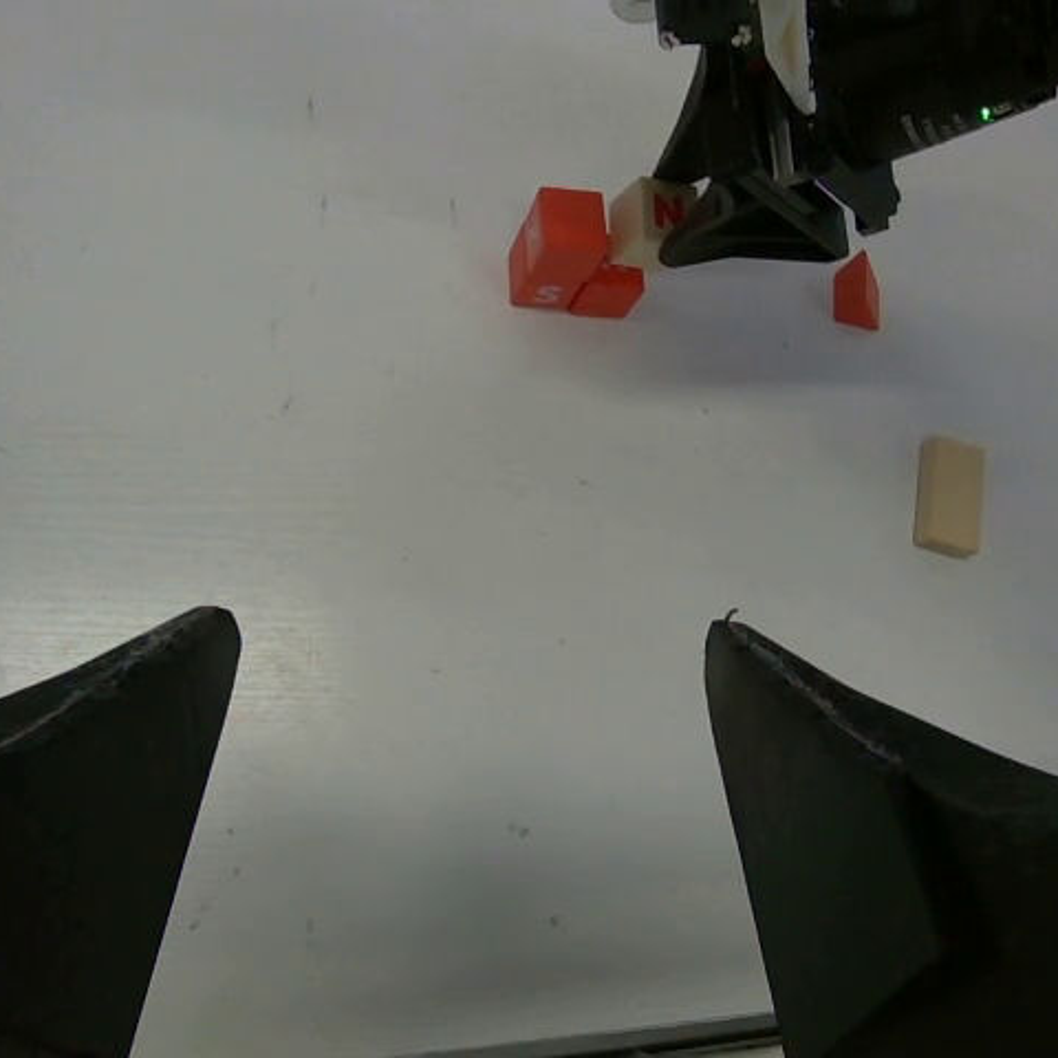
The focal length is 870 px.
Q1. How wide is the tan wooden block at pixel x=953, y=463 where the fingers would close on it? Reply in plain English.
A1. Measured across, the tan wooden block at pixel x=953, y=463 comes to 3.5 cm.

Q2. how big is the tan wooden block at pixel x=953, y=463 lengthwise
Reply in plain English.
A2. The overall length of the tan wooden block at pixel x=953, y=463 works out to 6.2 cm.

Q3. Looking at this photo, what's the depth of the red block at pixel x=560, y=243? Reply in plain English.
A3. The picture puts the red block at pixel x=560, y=243 at a depth of 37.5 cm.

